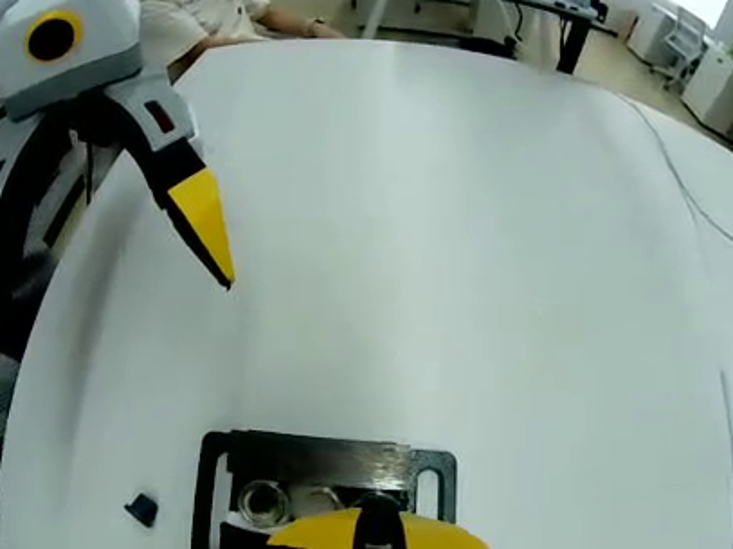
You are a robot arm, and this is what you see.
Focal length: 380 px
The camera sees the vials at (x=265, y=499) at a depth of 0.13 m.
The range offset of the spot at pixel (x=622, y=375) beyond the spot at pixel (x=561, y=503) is 0.04 m.
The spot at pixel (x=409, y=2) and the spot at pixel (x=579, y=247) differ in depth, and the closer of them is the spot at pixel (x=579, y=247).
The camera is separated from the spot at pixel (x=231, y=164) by 0.30 m.
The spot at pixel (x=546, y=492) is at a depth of 0.17 m.
